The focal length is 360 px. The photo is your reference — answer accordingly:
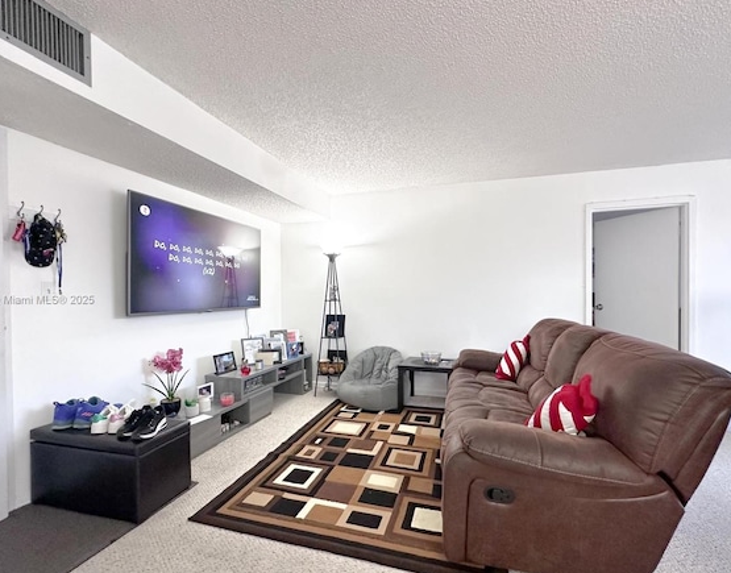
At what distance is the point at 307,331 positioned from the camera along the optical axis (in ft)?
14.7

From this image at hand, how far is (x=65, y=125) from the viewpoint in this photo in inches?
72.2

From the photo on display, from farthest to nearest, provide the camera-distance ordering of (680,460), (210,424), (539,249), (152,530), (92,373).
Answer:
(539,249), (210,424), (92,373), (152,530), (680,460)

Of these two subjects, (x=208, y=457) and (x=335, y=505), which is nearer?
(x=335, y=505)

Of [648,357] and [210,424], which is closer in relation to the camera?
[648,357]

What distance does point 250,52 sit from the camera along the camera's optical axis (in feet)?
5.80

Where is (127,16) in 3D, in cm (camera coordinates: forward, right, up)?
(152, -101, 113)

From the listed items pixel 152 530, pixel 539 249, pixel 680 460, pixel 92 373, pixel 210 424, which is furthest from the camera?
pixel 539 249

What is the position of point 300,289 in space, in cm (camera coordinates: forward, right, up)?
(449, -83, -4)

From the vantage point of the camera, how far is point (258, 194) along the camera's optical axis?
316 centimetres

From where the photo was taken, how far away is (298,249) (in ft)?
14.8

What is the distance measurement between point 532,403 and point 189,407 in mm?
2411

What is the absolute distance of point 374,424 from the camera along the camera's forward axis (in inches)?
123

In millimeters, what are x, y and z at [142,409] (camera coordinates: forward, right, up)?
(1994, -1295, -714)

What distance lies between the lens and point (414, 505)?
1924 mm

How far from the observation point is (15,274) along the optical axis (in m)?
1.86

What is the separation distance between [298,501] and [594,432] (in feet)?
5.04

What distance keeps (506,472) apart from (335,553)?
848 mm

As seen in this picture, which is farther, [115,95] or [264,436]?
[264,436]

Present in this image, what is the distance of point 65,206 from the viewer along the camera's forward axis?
209 cm

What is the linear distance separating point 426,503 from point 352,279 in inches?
108

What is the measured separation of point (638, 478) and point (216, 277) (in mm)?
3103

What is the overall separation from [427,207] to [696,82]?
228cm
